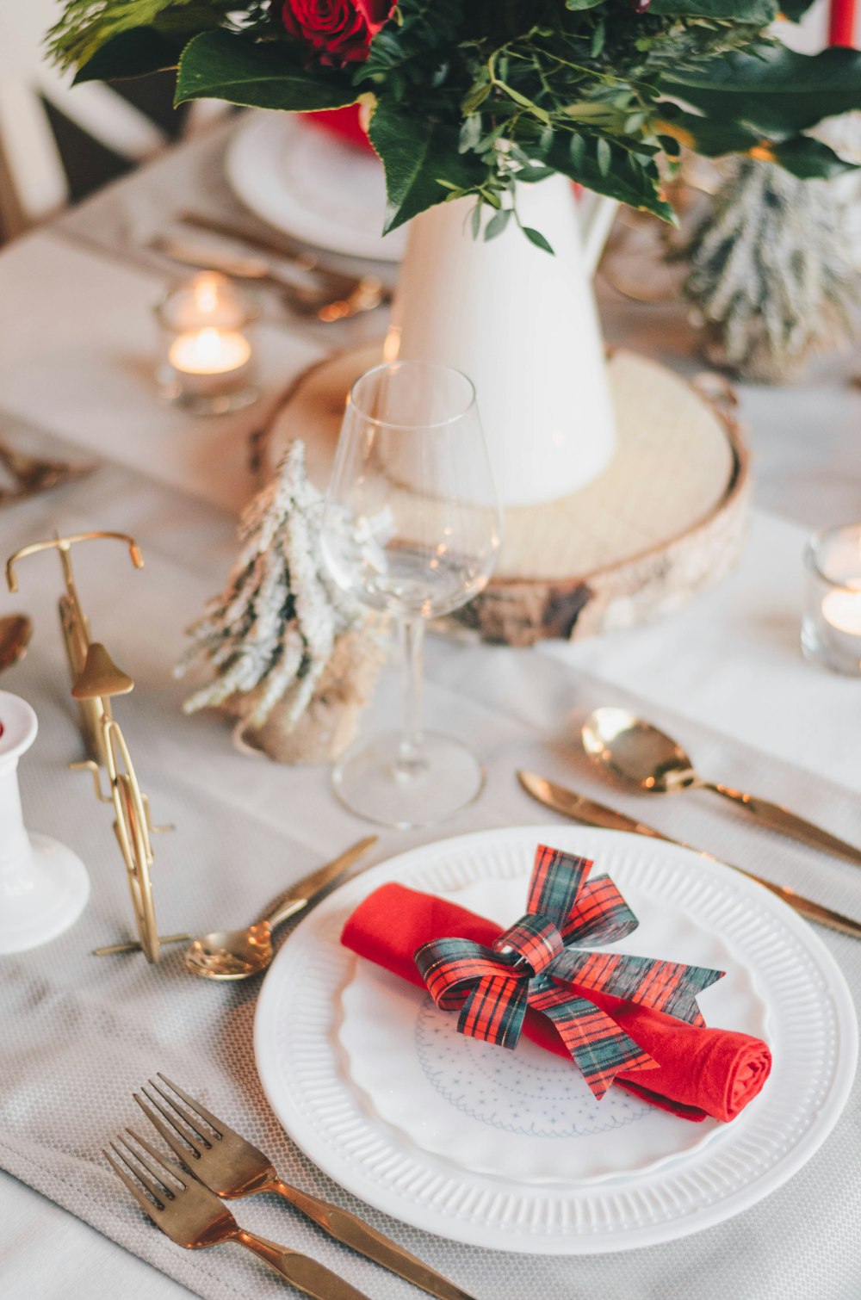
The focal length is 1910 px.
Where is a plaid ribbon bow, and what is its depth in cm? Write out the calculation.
Pixel: (560, 965)
Endpoints: (418, 952), (720, 978)
Apparent size = √((720 - 418)² + (978 - 952)²) = 303 px
Physical size ≈ 13.1 cm
Distance = focal length · physical size / apparent size = 1910 · 13.1 / 303 = 82.6 cm
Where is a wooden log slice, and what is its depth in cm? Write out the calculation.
Pixel: (597, 523)
Endpoints: (262, 456), (741, 527)
Apparent size = √((741 - 262)² + (527 - 456)²) = 484 px
Physical size ≈ 28.3 cm
Distance = focal length · physical size / apparent size = 1910 · 28.3 / 484 = 111.7 cm
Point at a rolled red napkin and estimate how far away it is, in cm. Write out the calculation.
Pixel: (669, 1040)
Endpoints: (356, 907), (754, 1095)
Apparent size = √((754 - 356)² + (1095 - 907)²) = 440 px
Physical size ≈ 18.7 cm
Distance = focal length · physical size / apparent size = 1910 · 18.7 / 440 = 81.2 cm
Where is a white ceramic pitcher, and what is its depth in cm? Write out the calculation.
Pixel: (517, 334)
Endpoints: (470, 199), (563, 496)
Apparent size = √((563 - 470)² + (496 - 199)²) = 311 px
Physical size ≈ 17.2 cm
Distance = focal length · physical size / apparent size = 1910 · 17.2 / 311 = 105.6 cm
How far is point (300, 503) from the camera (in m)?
0.95
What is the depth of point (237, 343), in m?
1.27
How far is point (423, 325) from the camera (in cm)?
106.0
